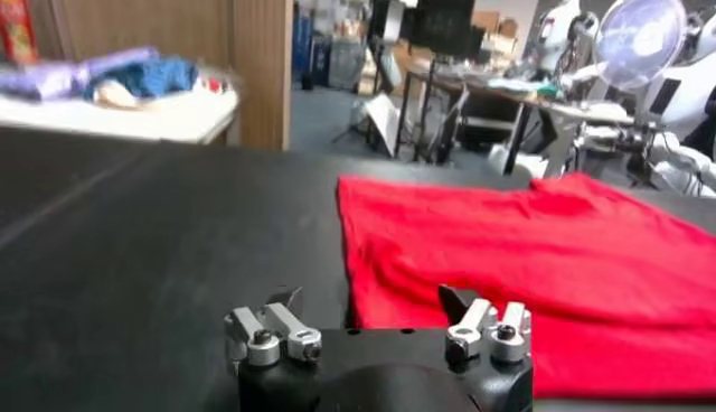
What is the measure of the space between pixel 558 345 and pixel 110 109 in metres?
0.777

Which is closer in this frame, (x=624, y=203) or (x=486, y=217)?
(x=486, y=217)

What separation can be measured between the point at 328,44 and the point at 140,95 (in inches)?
229.17

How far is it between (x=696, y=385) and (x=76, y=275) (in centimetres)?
44.4

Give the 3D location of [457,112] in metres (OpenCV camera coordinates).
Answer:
(0.564, -0.563, 2.095)

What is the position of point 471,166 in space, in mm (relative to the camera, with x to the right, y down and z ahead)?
(998, -398, 3234)

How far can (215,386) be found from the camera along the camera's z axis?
20.6 centimetres

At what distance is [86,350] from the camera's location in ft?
0.707

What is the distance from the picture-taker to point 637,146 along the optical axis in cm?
146.5

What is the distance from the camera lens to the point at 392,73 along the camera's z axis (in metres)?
3.623

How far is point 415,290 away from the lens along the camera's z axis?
0.294 m

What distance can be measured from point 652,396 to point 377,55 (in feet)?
11.936

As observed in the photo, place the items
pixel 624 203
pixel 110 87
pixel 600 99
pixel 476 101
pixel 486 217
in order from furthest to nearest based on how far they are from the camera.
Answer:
pixel 476 101 > pixel 600 99 > pixel 110 87 > pixel 624 203 > pixel 486 217

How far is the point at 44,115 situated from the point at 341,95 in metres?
5.085

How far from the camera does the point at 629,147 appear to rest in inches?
58.14

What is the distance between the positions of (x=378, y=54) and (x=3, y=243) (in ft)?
11.703

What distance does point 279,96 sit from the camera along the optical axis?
96.1 cm

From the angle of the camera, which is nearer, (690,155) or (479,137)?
(690,155)

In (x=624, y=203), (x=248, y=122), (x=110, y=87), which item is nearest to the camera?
(x=624, y=203)

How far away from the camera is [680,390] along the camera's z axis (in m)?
0.244

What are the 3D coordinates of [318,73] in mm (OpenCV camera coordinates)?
(-660, -2307, 6154)

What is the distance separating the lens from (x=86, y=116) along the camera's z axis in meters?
0.622

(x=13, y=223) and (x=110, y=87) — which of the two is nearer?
(x=13, y=223)
